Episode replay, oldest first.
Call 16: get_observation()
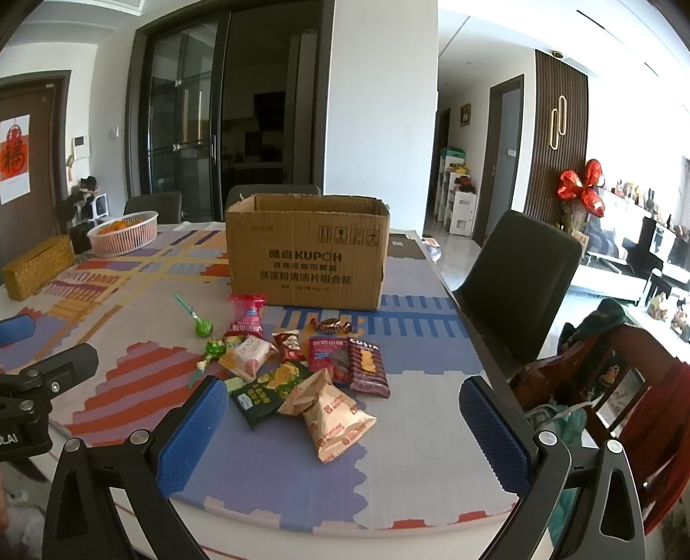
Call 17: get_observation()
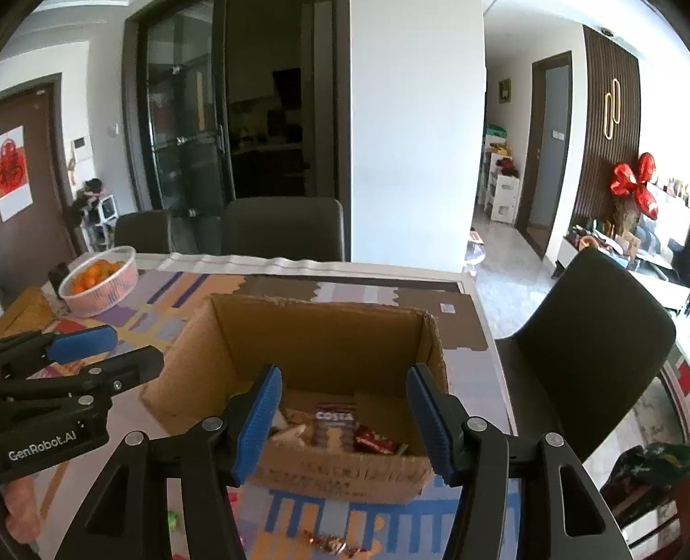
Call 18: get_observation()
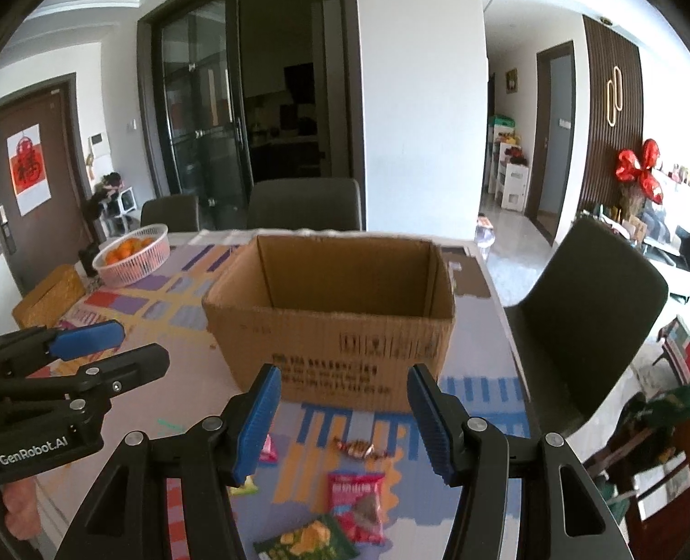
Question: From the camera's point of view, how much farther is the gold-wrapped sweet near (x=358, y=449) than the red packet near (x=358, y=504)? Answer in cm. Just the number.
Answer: 5.0

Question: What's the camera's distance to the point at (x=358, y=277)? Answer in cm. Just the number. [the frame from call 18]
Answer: 35.3

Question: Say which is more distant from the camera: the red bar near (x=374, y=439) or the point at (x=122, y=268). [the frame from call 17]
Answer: point at (x=122, y=268)

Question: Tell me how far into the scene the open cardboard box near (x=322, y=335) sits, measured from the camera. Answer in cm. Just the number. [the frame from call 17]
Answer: 27.7

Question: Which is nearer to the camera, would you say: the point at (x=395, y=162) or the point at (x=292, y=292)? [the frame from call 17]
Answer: point at (x=292, y=292)

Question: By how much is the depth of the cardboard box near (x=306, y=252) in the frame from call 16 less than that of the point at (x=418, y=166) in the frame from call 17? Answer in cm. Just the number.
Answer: 83.8

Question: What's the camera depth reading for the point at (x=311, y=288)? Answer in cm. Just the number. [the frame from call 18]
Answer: 37.4

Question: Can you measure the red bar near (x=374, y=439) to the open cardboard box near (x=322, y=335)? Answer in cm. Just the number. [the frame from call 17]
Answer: 12.4

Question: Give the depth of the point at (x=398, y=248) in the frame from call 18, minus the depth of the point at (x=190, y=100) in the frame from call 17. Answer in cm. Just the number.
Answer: -100.1

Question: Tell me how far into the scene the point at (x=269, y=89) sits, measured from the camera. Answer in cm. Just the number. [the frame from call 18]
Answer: 214.5

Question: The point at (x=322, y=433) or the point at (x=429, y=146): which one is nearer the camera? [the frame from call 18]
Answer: point at (x=322, y=433)

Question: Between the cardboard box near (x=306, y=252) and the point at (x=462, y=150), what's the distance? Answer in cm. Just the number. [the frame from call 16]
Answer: 408.2

